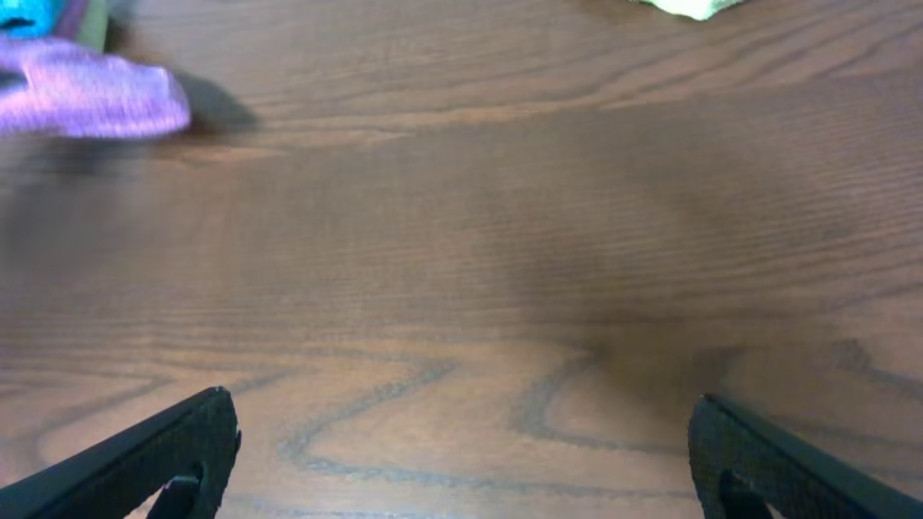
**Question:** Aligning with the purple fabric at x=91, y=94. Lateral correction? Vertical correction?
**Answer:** Shift 0.27 m left and 0.04 m up.

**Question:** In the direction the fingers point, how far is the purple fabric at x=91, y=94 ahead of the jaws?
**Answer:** 0.28 m ahead.

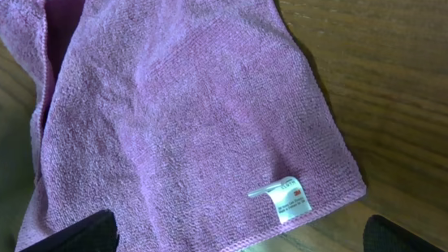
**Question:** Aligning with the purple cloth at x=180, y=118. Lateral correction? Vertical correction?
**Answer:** Shift 0.04 m left and 0.01 m up.

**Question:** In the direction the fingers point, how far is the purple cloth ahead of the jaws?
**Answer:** 0.10 m ahead.

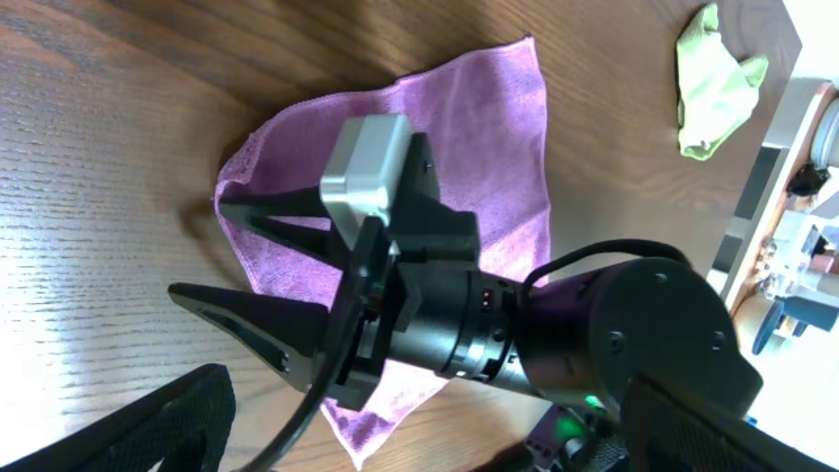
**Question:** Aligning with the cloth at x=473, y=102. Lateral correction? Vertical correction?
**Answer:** Shift 0.04 m right and 0.02 m up.

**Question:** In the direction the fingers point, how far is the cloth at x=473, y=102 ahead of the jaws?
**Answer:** 0.28 m ahead.

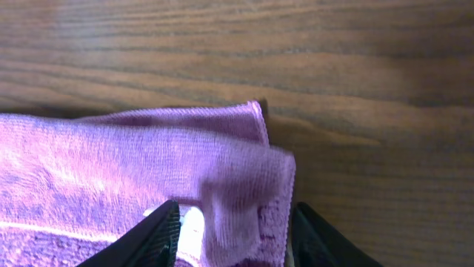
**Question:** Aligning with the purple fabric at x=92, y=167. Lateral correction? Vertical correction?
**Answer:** Shift 0.07 m left and 0.00 m up.

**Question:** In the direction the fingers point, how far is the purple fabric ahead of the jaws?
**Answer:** 0.03 m ahead.

